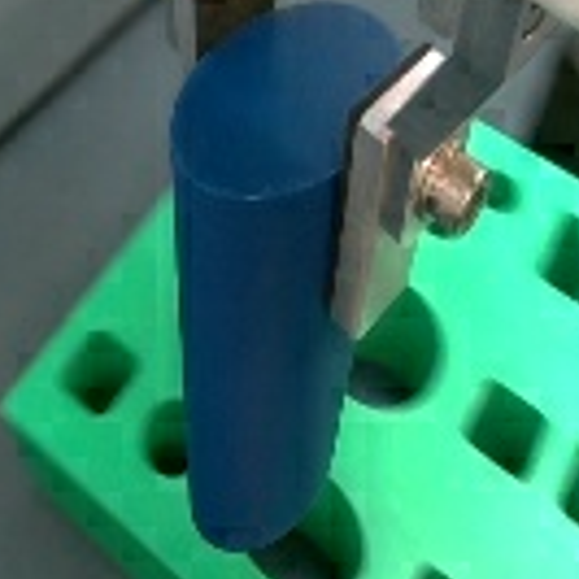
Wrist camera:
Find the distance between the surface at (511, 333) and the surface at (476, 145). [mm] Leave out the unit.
88

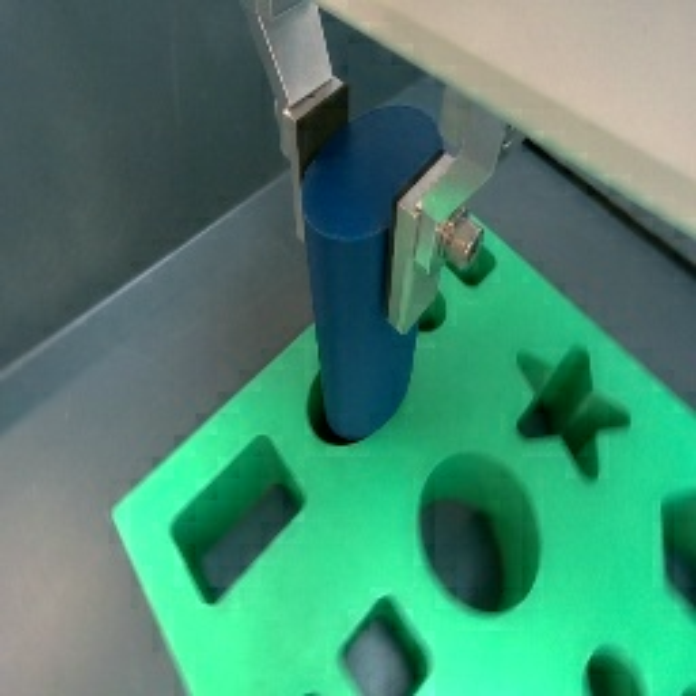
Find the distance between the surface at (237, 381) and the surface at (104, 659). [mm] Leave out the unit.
128

